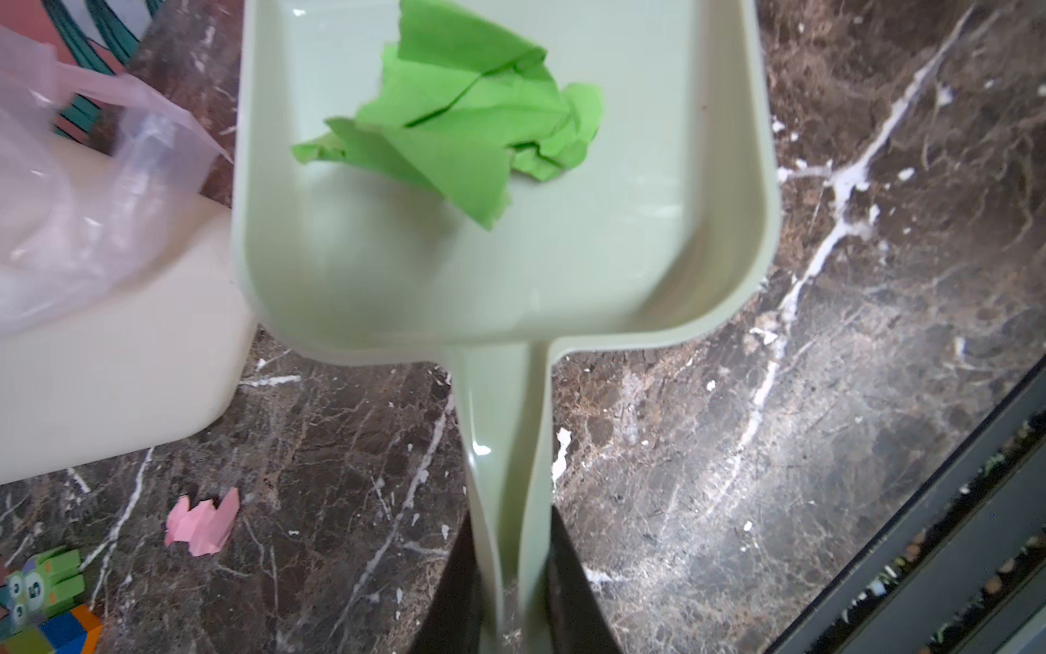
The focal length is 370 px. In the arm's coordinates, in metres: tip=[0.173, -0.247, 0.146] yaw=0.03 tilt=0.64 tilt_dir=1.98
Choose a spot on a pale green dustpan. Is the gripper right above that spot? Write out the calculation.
Pale green dustpan: at (626, 253)
Spot straight below the gripper: (569, 432)
Offset right in the picture: about 0.032 m
Offset up in the picture: about 0.067 m
Picture right, in the arm's axes = (cos(yaw), sin(yaw)) = (cos(0.03), sin(0.03)) = (1.000, 0.030)
Picture up, in the arm's axes = (-sin(yaw), cos(yaw)) = (-0.030, 1.000)
Move = offset right * picture right + offset up * picture up = 0.032 * (1.000, 0.030) + 0.067 * (-0.030, 1.000) = (0.030, 0.068) m
Goal = tip + move = (0.173, -0.247) + (0.030, 0.068) = (0.203, -0.179) m
Distance to move = sqrt(0.030^2 + 0.068^2) = 0.074 m
Lined up (within 0.02 m)? 0.074 >= 0.02, so no
